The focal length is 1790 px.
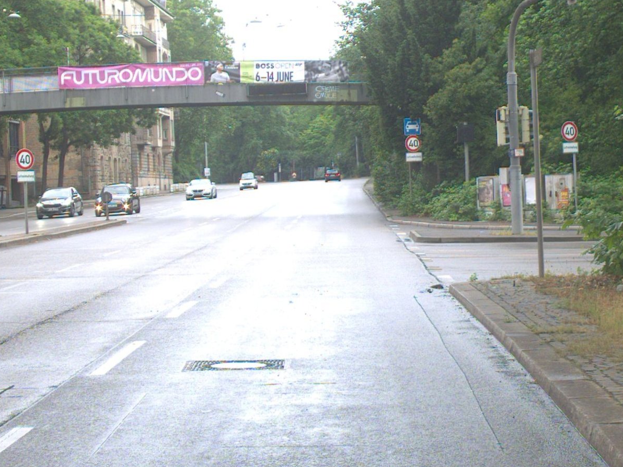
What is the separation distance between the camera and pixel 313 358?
50.7 feet

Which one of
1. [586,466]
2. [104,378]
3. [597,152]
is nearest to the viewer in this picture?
[586,466]

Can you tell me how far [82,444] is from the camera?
10338 millimetres

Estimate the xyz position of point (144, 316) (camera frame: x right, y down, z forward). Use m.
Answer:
(-1.90, 0.94, 20.37)

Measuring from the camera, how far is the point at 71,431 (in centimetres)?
1092

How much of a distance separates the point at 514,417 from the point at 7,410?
134 inches

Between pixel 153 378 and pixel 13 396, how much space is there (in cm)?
146

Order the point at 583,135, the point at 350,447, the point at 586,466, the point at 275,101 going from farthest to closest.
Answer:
the point at 275,101
the point at 583,135
the point at 350,447
the point at 586,466

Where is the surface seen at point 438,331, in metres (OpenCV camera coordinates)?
(1.25, 0.96, 17.63)

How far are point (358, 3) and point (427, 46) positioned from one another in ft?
35.1

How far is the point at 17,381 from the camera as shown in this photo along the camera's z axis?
45.8 ft

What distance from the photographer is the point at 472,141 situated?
62287mm

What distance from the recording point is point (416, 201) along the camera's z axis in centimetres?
6938

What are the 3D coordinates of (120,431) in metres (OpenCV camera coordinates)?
(-1.17, 1.20, 10.97)

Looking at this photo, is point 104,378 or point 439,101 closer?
point 104,378

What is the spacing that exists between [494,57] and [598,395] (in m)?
49.4

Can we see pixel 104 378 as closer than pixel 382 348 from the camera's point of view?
Yes

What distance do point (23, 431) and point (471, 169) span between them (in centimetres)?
5182

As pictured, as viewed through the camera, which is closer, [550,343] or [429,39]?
[550,343]

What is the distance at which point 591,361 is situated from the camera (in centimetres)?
1333

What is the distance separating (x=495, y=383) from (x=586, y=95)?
49.1 meters

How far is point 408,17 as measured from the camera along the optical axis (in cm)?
6612

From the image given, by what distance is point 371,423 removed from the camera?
36.8 ft
